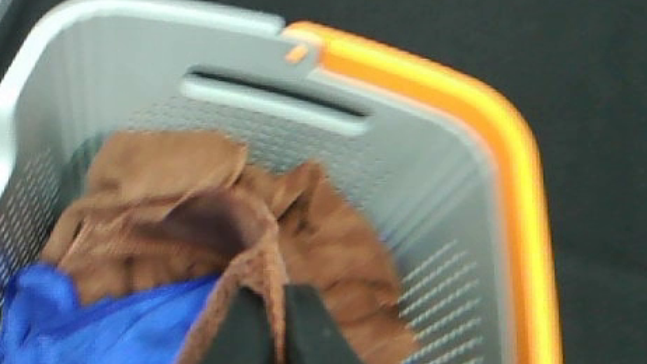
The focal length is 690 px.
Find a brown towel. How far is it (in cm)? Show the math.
Location: (170, 210)
Endpoints: (51, 263), (385, 249)
Size in pixels = √((385 - 51)² + (263 - 249)²) = 334 px
Real size ≈ 21.0 cm
Depth = focal length · real size / size in pixels = 690 · 21.0 / 334 = 43.4 cm
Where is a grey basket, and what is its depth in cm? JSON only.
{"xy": [114, 60], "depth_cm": 38.2}
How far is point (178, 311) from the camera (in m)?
0.410
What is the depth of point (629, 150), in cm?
62.5
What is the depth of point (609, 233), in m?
0.580
